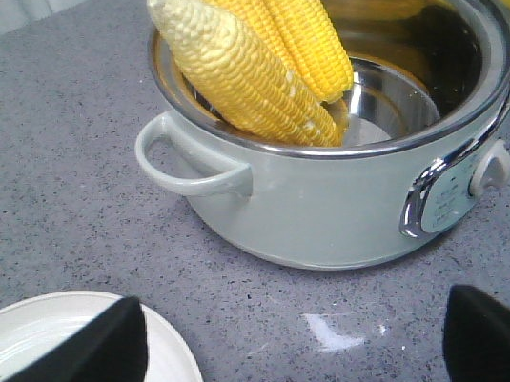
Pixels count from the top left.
Advance the TCP 0.1m along its approach direction: would it remain short of the pot? Answer yes or no. Answer: Yes.
How do I get my jaws over to the corn @ (221,56)? Need all three directions. [meters] Answer: Left by 0.032m, up by 0.054m and forward by 0.128m.
Are the gripper and the pot aligned to within 0.032m? Answer yes or no. Answer: No.
